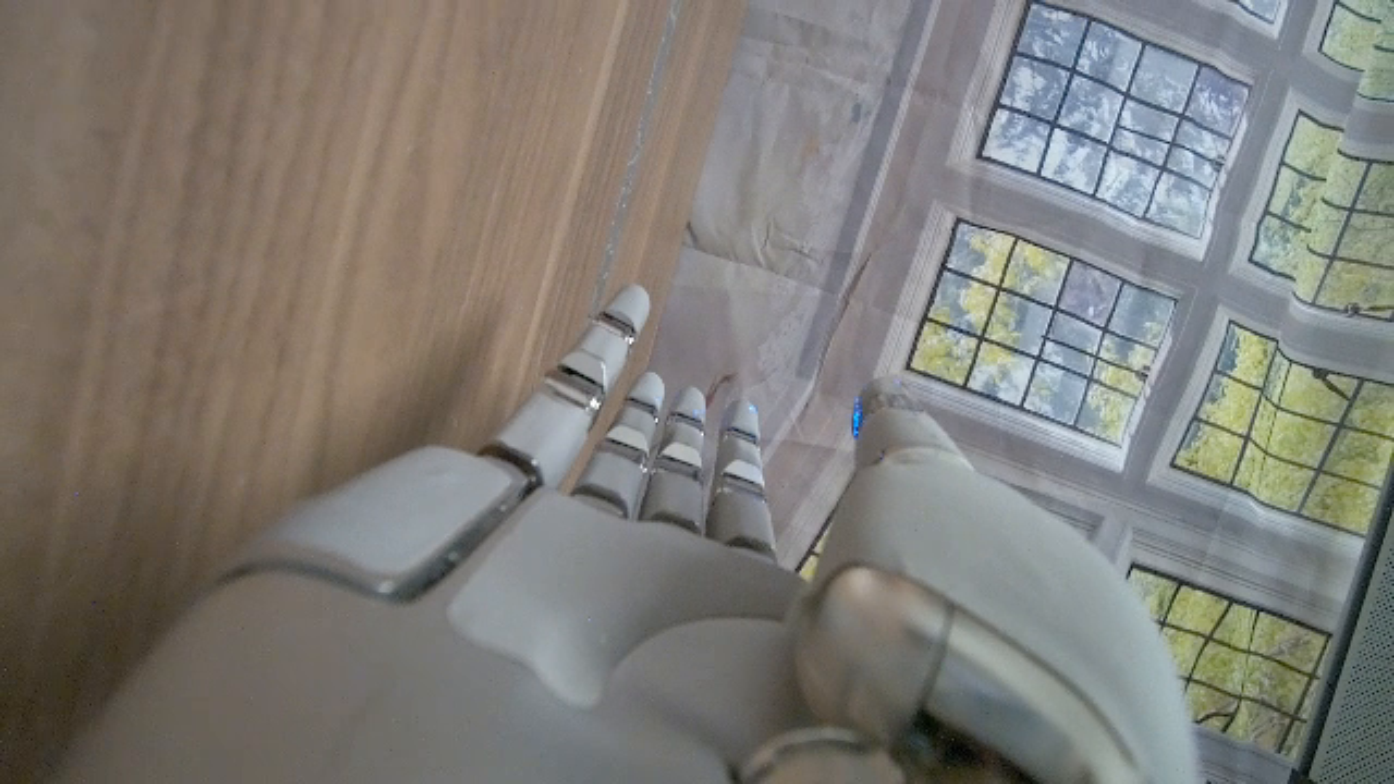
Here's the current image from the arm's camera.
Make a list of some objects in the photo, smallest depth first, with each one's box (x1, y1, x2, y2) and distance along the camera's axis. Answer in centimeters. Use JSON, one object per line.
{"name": "wooden panel", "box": [0, 0, 741, 780], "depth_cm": 9.7}
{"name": "printed window curtain", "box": [653, 0, 1394, 782], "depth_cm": 54.8}

